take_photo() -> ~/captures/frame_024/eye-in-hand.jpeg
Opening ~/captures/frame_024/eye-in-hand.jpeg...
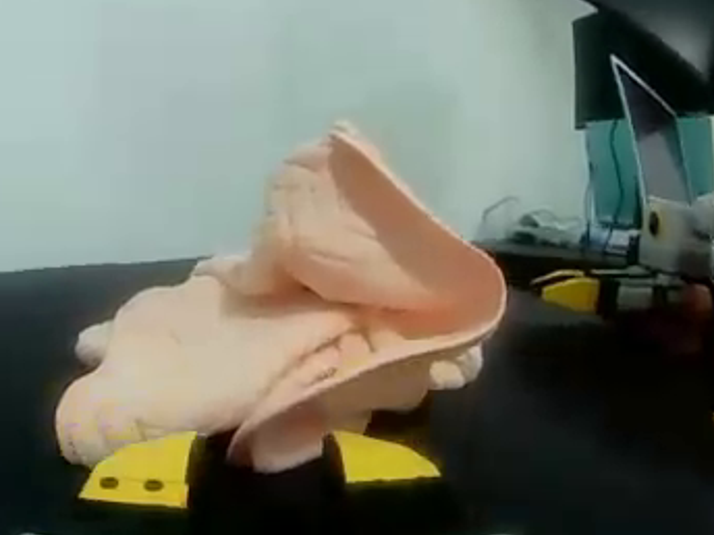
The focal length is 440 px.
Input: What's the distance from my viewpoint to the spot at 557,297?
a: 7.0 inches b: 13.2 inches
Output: b: 13.2 inches
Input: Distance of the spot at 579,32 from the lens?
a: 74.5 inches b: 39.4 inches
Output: b: 39.4 inches
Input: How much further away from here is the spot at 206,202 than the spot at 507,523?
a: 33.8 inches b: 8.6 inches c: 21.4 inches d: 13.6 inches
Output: c: 21.4 inches
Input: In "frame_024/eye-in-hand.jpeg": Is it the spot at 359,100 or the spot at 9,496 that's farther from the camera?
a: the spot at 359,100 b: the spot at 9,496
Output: a: the spot at 359,100
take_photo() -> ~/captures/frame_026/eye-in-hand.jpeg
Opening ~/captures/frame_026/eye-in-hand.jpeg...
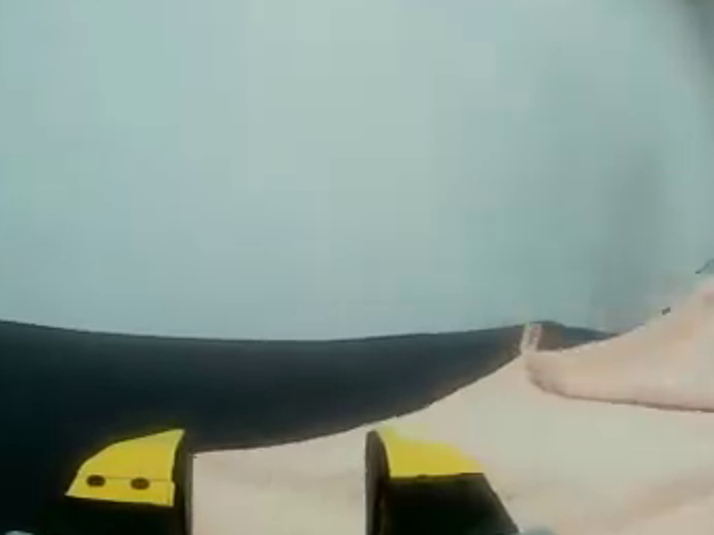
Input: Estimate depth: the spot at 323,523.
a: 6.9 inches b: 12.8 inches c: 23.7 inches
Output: a: 6.9 inches
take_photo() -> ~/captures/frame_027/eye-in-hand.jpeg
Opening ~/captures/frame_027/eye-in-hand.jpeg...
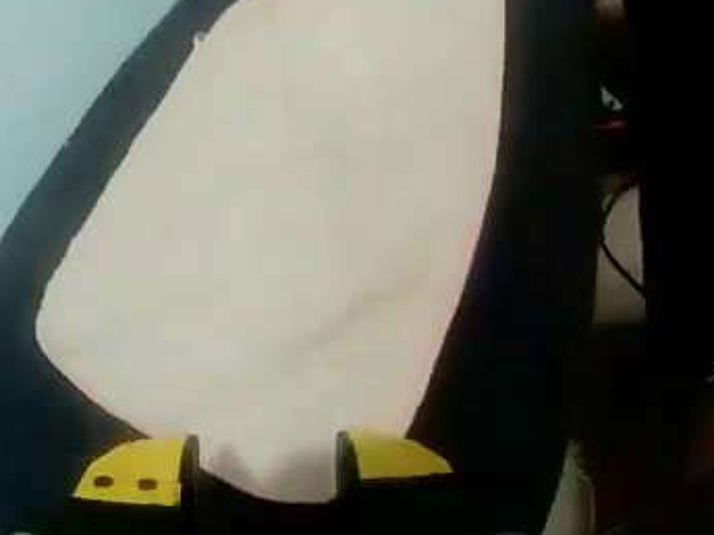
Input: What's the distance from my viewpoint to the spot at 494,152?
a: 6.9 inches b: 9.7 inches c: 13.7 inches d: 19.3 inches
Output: a: 6.9 inches
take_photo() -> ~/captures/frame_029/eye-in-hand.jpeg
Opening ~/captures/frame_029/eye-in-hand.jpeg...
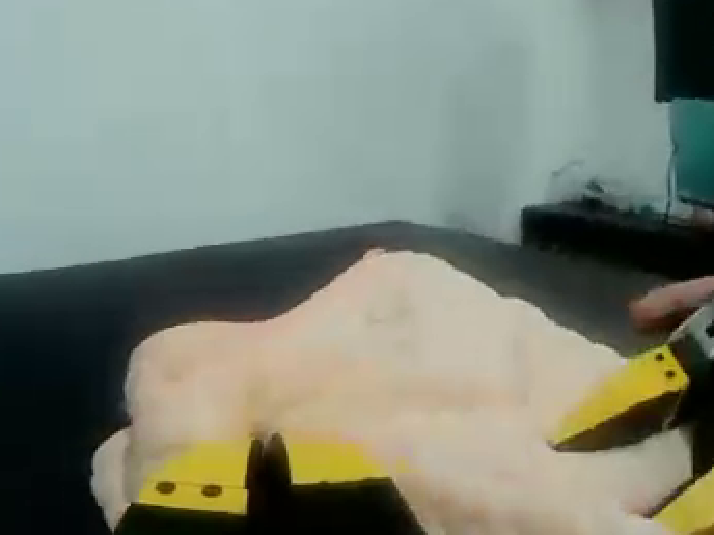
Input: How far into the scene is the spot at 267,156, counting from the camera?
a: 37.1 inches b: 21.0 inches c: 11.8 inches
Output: b: 21.0 inches
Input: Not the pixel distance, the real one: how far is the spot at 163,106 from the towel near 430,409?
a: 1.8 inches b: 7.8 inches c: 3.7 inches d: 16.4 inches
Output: d: 16.4 inches
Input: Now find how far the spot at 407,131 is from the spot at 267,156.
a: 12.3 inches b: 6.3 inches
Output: a: 12.3 inches
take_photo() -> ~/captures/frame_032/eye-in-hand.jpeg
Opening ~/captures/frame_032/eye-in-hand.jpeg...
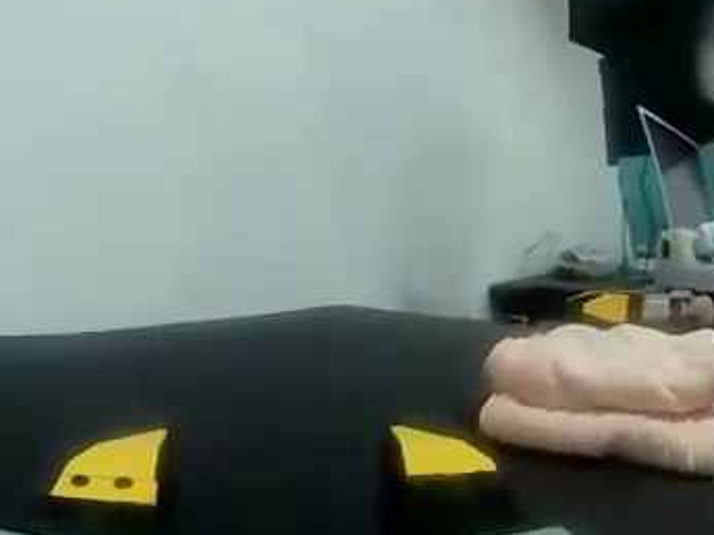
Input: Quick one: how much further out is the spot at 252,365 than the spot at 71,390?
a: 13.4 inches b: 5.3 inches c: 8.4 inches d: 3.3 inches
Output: b: 5.3 inches
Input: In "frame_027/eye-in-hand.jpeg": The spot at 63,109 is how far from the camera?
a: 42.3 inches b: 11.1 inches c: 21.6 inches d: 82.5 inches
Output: c: 21.6 inches
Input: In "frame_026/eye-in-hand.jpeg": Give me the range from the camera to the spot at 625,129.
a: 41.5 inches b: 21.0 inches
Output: a: 41.5 inches
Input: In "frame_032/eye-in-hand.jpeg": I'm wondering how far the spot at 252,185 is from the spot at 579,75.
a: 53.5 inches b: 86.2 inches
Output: b: 86.2 inches
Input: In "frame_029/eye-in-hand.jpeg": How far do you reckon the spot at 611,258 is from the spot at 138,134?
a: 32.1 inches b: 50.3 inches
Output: b: 50.3 inches
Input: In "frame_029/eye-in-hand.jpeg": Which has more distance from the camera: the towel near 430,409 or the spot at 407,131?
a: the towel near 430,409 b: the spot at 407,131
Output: b: the spot at 407,131
